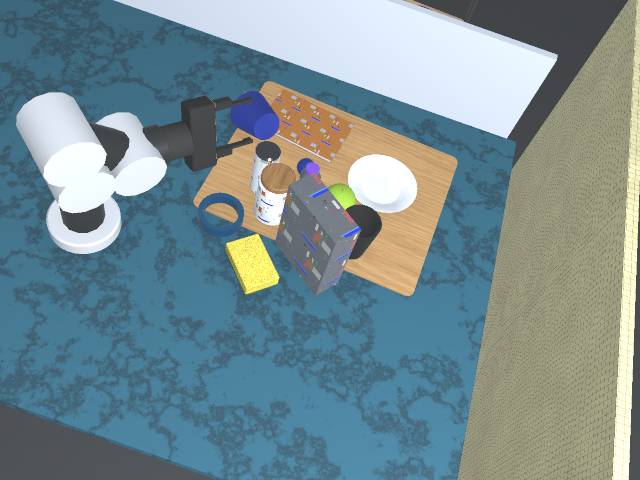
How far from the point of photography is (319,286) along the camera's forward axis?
139.5 cm

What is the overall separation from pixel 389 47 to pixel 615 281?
3.315ft

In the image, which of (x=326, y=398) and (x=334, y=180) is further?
(x=334, y=180)

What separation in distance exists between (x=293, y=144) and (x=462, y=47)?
50.8cm

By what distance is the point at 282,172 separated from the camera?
4.630 feet

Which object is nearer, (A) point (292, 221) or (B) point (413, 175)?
(A) point (292, 221)

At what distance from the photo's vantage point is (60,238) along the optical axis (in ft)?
4.450

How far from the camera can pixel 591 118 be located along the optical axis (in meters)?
1.361

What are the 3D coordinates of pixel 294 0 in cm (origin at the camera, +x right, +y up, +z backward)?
(-6.5, 61.3, -177.1)

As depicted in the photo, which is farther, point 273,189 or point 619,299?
point 273,189

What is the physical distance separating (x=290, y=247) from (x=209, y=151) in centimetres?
25.6

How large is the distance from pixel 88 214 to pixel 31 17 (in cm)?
66.4

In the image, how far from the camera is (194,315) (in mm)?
1362

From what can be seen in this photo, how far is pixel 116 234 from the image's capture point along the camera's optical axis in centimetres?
140.6

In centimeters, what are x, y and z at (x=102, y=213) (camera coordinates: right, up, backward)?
(-43.1, 5.3, -137.0)

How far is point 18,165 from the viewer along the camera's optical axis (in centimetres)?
146.5

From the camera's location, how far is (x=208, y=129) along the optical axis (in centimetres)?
137.6
